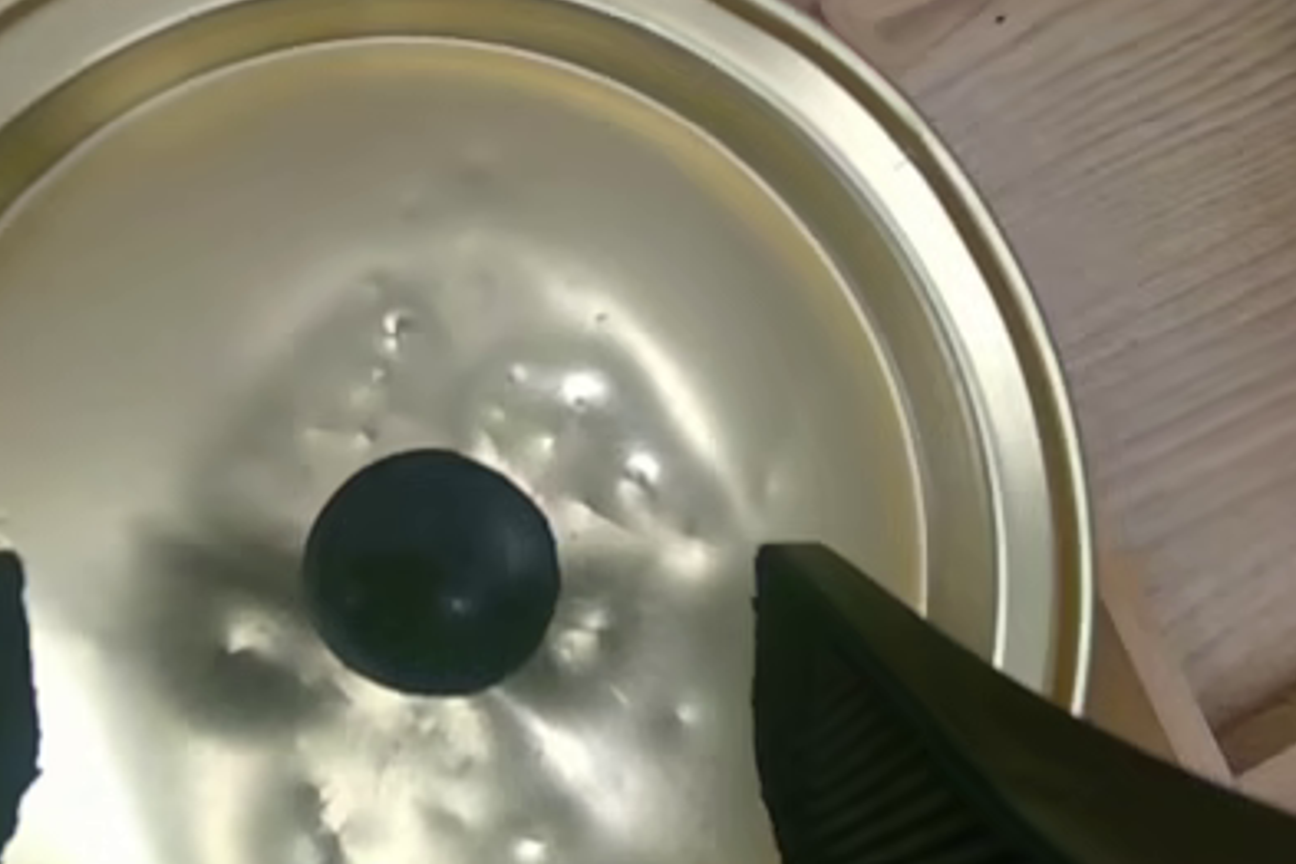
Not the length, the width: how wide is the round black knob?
0.03 m
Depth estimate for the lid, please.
0.16 m
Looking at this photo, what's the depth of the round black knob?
0.14 m
